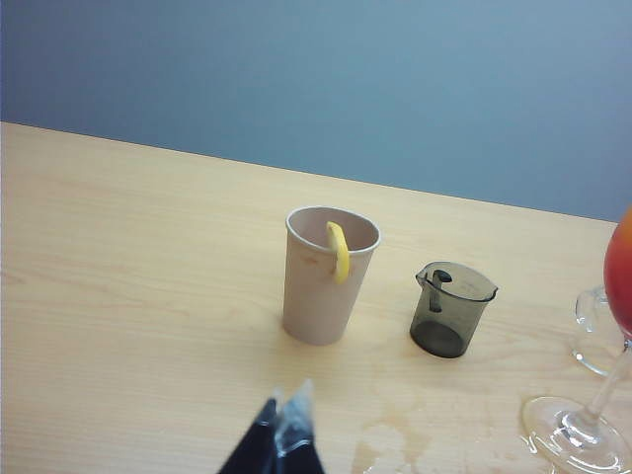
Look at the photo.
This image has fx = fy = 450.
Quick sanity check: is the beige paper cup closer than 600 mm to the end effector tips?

yep

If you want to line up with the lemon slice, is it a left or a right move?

right

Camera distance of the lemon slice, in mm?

291

